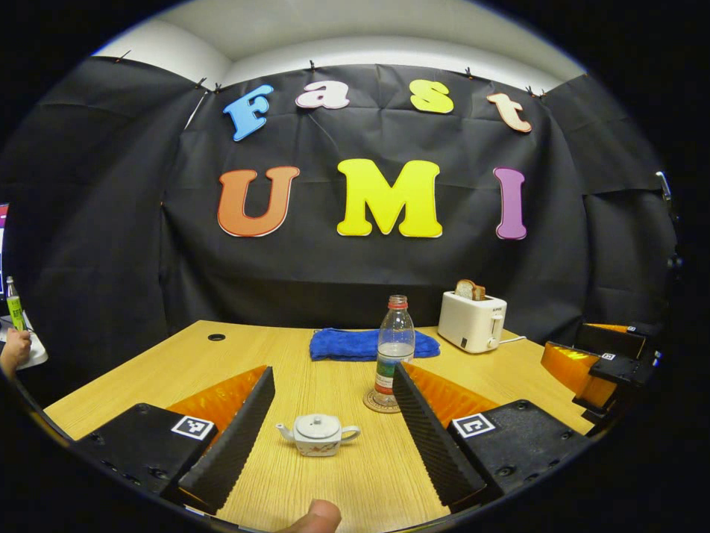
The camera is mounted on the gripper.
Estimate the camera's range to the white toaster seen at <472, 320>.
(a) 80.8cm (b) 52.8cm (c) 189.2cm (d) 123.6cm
b
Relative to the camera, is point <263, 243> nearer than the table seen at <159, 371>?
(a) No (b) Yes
a
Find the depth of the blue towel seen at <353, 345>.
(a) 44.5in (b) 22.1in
b
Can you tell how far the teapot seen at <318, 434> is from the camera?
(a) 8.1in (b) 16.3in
a
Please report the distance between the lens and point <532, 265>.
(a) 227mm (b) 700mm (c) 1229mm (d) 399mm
b
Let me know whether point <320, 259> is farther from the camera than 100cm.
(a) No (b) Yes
a
